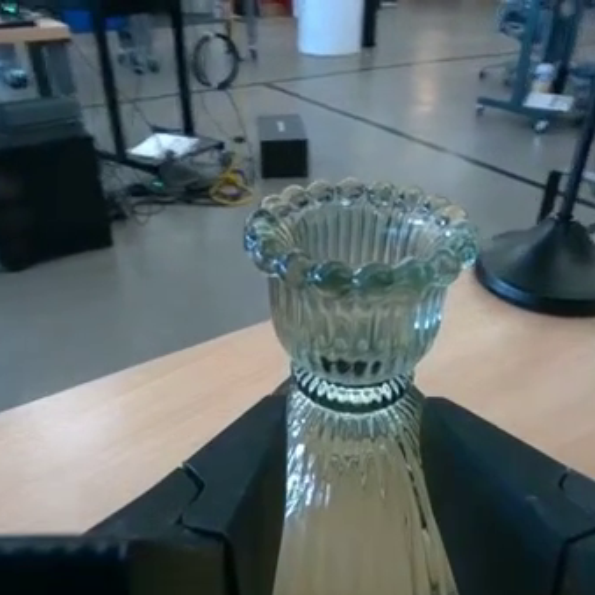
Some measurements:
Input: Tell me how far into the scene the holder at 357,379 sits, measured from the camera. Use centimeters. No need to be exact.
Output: 10 cm
